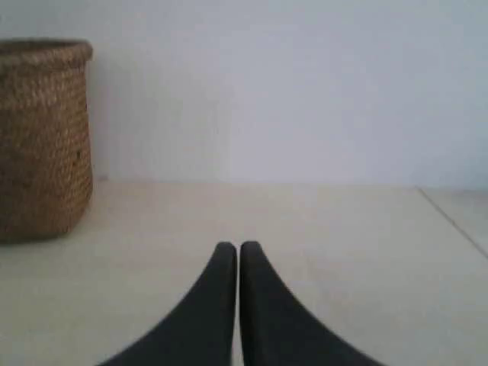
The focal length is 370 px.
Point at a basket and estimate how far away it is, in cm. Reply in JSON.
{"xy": [42, 137], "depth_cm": 46.5}
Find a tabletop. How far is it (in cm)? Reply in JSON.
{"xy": [454, 221], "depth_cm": 60.0}
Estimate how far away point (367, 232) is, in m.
0.561
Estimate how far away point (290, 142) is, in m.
0.677
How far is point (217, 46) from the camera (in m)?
0.604
